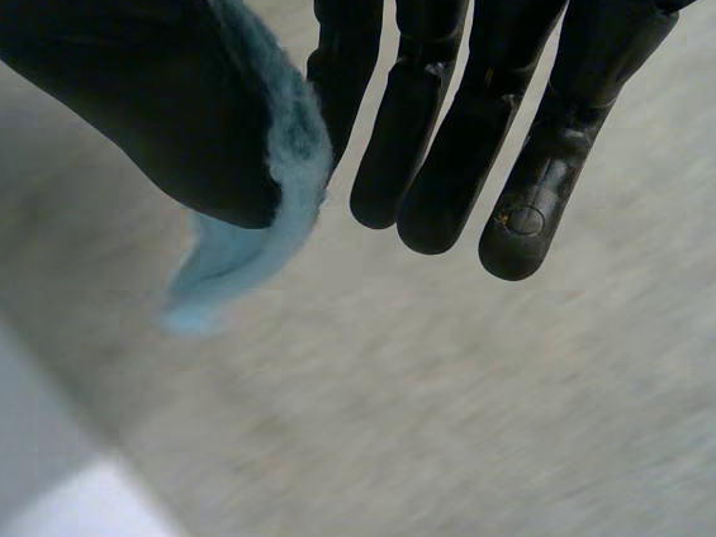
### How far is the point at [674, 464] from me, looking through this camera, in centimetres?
Approx. 58.9 cm.

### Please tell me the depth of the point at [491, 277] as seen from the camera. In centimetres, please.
Approx. 58.5 cm.

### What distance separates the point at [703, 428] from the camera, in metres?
Approx. 0.590 m.

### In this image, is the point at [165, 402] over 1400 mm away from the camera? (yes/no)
No.

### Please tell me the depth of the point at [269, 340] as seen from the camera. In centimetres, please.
Approx. 57.6 cm.

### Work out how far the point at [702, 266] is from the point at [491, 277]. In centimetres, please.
Approx. 25.7 cm.

